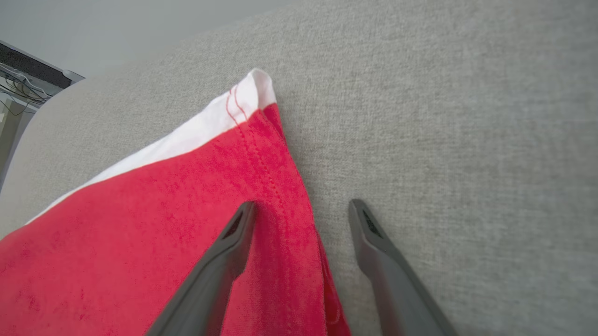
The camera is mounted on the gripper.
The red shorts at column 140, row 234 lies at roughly 13.1 cm from the camera.
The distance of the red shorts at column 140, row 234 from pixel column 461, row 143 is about 16.2 cm.
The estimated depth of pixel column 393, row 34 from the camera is 10.2 cm.
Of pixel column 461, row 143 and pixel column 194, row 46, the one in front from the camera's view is pixel column 461, row 143.
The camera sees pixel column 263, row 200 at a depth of 10.7 cm.
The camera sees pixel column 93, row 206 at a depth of 15.0 cm.
